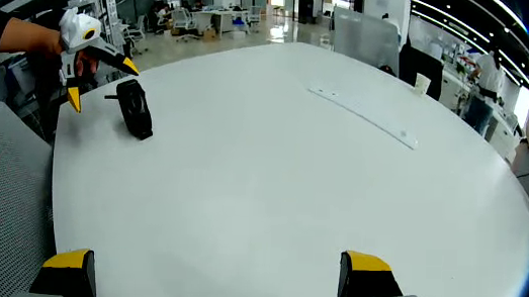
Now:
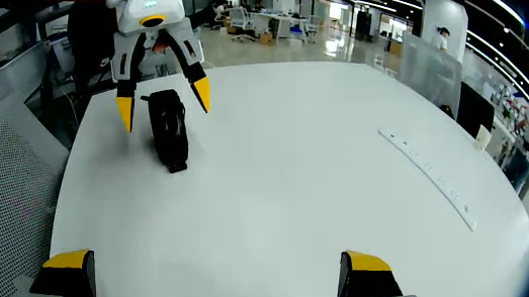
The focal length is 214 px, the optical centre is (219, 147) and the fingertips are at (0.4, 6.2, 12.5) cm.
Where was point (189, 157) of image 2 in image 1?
[153, 127]
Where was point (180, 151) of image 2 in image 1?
[145, 123]
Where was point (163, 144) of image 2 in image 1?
[131, 121]
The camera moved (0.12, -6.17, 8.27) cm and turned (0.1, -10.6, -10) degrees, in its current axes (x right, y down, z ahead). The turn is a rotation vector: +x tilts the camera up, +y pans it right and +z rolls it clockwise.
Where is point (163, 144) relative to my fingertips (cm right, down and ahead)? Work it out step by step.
Match in image 1: (131, 121)
Lens distortion: too large to triangulate
Estimated depth ≈ 27.7 cm
Right of the camera ≈ -7.4 cm
Down from the camera ≈ -0.3 cm
Offset = (right, down, depth) − fingertips = (-7.4, -0.3, 27.7) − (0.4, 6.2, 12.5) = (-7.8, -6.5, 15.2) cm
If I closed now, would that point be between the fingertips? no
